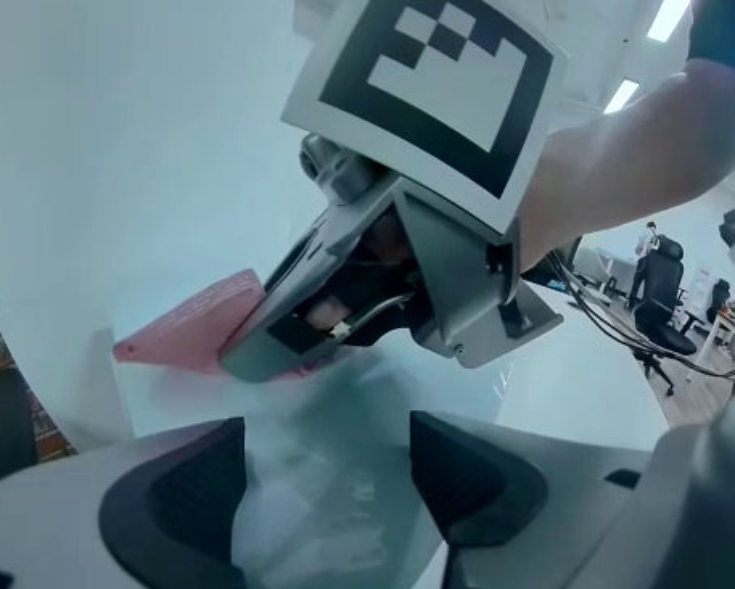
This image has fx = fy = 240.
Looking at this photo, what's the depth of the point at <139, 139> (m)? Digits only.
0.167

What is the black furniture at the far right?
An office chair

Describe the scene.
A hand-held gripper with a black and white square marker on it is being held over a pale work surface, next to something pink and thin. The dark-padded jaws of the camera's own gripper are at the bottom of the view. An office with a black chair, a standing person and ceiling lights is visible on the right.

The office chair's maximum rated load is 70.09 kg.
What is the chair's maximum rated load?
The office chair's maximum rated load is 70.09 kg.

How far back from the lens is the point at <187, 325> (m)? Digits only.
0.114

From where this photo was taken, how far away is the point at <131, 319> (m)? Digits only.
0.213

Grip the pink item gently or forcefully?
Gently

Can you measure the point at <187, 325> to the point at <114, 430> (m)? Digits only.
0.194

